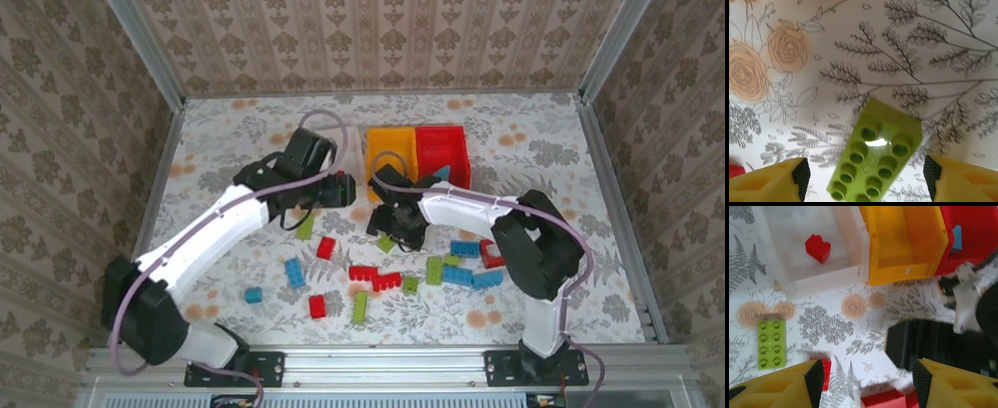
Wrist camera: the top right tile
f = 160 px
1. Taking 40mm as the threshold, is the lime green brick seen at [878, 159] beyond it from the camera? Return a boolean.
true
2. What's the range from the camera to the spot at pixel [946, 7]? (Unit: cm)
I'd estimate 7.1cm.
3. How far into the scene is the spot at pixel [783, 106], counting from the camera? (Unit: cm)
That's 11.2cm.
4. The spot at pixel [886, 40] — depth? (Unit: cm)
Somewhere near 8.2cm.
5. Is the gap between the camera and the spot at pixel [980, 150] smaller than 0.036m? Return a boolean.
false
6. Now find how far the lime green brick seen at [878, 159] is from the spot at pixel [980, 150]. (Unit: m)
Around 0.057m, point to point.
